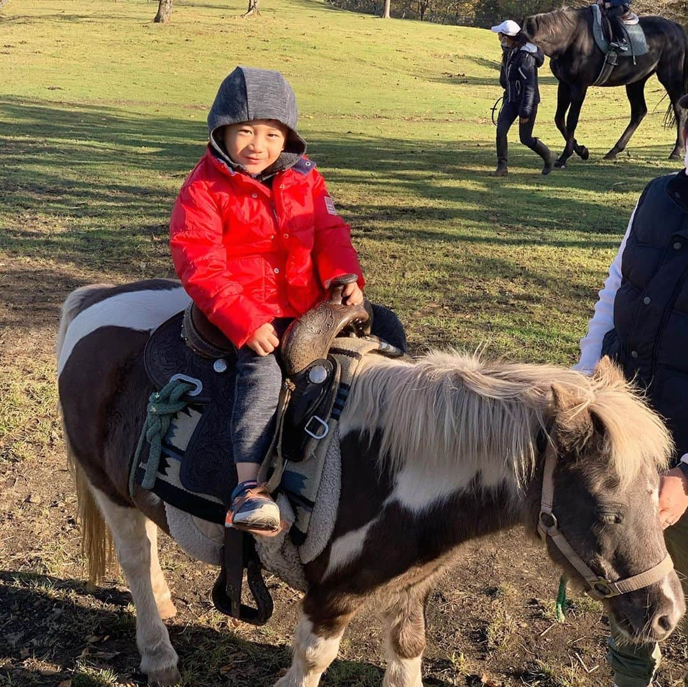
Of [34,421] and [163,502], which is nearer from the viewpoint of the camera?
[163,502]

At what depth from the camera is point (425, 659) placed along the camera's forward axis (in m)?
2.68

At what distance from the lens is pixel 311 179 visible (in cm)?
240

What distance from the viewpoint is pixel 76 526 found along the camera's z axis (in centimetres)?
332

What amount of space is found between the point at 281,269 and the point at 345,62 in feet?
87.1

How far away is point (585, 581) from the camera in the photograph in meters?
1.63

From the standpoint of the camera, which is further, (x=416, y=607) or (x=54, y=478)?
(x=54, y=478)

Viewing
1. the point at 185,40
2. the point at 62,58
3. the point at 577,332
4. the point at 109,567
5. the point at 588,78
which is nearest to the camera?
the point at 109,567

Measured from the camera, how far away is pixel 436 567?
1993mm

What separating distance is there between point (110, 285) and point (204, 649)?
5.33 ft

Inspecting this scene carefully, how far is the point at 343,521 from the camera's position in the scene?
1.94 metres

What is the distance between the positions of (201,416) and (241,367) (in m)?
0.26

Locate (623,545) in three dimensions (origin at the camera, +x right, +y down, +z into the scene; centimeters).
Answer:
(67, 49, 157)

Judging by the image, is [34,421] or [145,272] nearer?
[34,421]

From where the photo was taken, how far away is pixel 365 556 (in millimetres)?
1913

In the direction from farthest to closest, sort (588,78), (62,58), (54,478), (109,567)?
(62,58) → (588,78) → (54,478) → (109,567)

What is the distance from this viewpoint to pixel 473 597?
2961 mm

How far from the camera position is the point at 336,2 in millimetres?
52656

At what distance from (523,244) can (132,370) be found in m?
5.60

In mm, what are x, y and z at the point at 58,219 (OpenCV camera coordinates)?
(-3363, -1465, 7691)

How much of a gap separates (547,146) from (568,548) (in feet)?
41.2

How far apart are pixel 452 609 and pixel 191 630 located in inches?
45.3

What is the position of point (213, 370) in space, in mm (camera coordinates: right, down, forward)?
(-445, 91, 2217)
